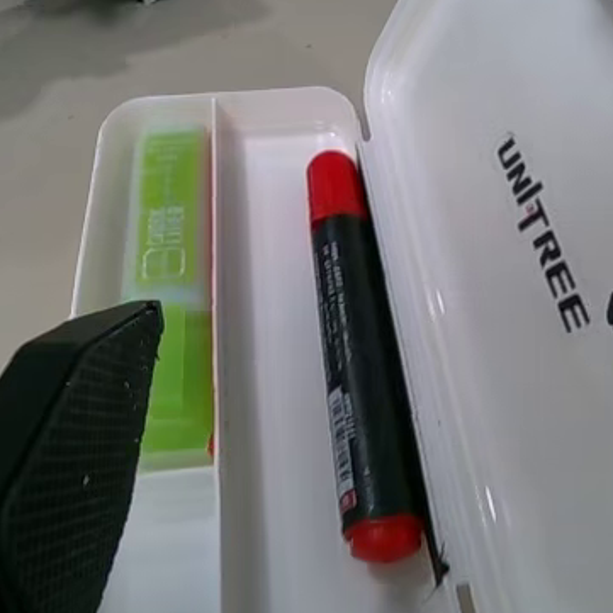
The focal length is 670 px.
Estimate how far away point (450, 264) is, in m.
0.18
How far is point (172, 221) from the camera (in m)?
0.20
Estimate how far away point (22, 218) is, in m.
0.23
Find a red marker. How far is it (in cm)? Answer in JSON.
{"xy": [354, 365], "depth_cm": 17.0}
